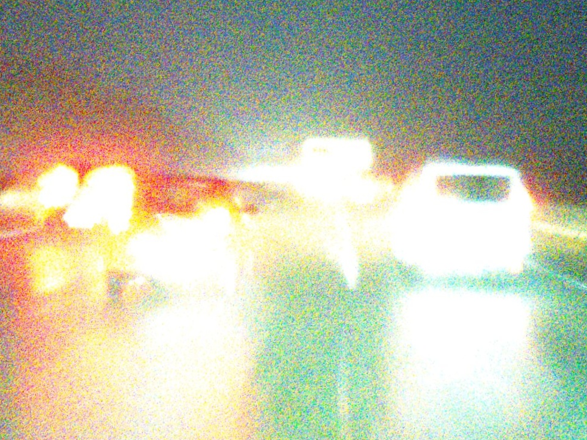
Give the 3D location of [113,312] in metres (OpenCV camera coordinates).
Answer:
(-1.96, 0.96, 10.74)

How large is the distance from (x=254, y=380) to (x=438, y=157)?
652 cm

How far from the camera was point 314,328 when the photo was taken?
33.3 feet

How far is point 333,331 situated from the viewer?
9970mm

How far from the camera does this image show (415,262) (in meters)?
13.3

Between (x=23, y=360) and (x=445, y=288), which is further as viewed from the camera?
(x=445, y=288)

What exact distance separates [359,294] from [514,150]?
2.86m

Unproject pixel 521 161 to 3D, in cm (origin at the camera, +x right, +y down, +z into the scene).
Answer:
(317, -77, 1328)

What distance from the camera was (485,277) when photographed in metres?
13.2

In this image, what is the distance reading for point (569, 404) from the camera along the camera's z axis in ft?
22.3

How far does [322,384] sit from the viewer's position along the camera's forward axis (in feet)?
24.4

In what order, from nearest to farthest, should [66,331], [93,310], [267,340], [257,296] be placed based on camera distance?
[267,340]
[66,331]
[93,310]
[257,296]

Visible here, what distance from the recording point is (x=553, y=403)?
22.5 ft

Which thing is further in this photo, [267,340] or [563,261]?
[563,261]

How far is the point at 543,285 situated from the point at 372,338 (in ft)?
15.1

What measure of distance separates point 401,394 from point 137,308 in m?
4.30

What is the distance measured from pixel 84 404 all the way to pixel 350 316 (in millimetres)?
4915

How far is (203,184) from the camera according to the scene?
11057mm

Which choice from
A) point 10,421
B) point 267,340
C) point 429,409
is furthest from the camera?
point 267,340

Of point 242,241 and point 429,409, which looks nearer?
point 429,409

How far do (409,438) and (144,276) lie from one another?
520 centimetres

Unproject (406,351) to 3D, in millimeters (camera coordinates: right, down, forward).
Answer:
(1037, 1148, 8896)

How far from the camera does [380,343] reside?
30.5ft
